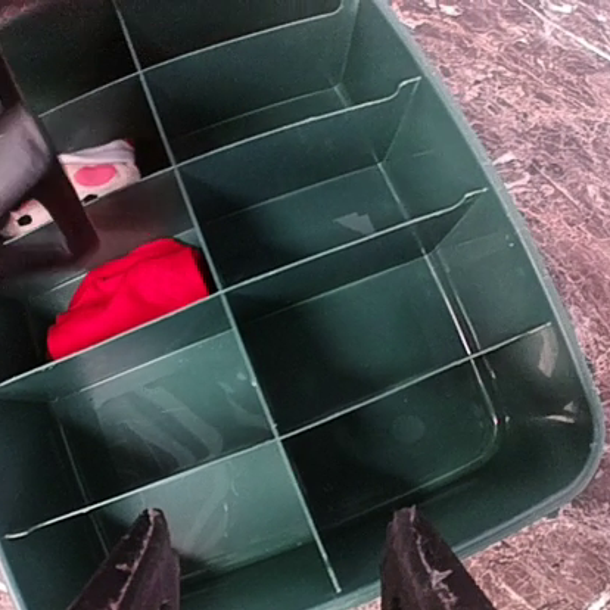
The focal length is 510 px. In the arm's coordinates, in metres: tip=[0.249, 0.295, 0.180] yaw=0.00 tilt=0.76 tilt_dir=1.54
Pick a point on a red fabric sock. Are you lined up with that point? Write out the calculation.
Red fabric sock: pixel (155, 280)
Spot straight below the gripper: (277, 469)
Offset right in the image ≈ -0.055 m
Offset up in the image ≈ 0.085 m
Image right, in the arm's axes = (cos(yaw), sin(yaw)) = (cos(0.00), sin(0.00)) = (1.000, 0.000)
Image up, in the arm's axes = (-sin(yaw), cos(yaw)) = (0.000, 1.000)
Move = offset right × image right + offset up × image up = -0.055 × (1.000, 0.000) + 0.085 × (0.000, 1.000) = (-0.055, 0.085) m
Target = tip + move = (0.249, 0.295) + (-0.055, 0.085) = (0.194, 0.380) m
Distance to move = √((-0.055)² + 0.085²) = 0.101 m
Lined up (within 0.02 m)? 0.101 ≥ 0.02, so no
